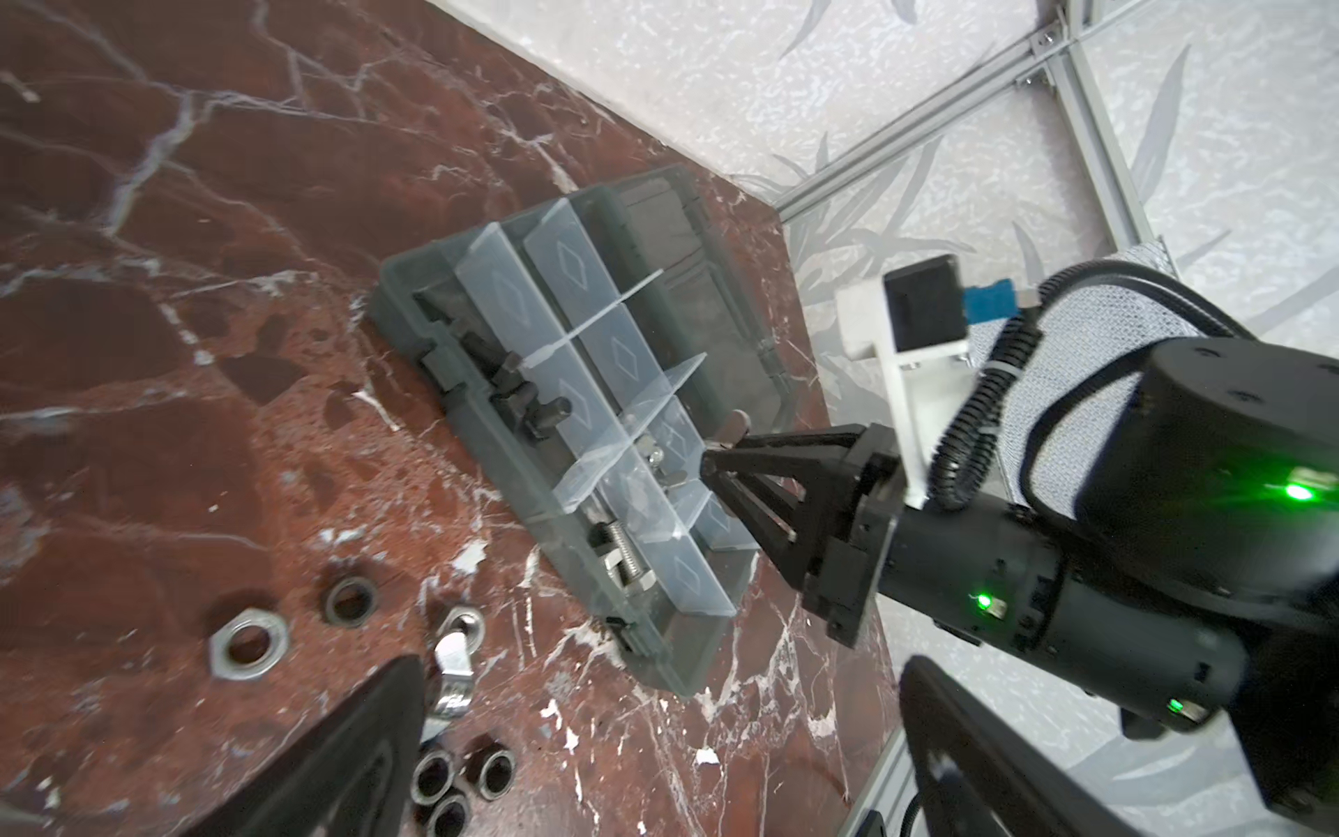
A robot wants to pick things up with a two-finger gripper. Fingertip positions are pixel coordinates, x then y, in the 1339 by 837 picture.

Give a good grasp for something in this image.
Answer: [[400, 655], [484, 669]]

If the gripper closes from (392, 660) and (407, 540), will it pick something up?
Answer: No

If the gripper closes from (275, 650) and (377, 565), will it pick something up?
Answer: No

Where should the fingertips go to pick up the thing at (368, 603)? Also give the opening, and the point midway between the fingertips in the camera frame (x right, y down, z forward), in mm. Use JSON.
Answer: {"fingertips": [[340, 653], [356, 553]], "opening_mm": 41, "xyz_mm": [-150, 82, 221]}

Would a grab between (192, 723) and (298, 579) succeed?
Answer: Yes

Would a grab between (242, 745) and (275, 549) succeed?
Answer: Yes

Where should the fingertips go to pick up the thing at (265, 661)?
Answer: [[206, 711], [286, 586]]

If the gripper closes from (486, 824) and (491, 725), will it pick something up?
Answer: Yes

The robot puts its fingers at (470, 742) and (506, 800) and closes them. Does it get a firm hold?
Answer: Yes

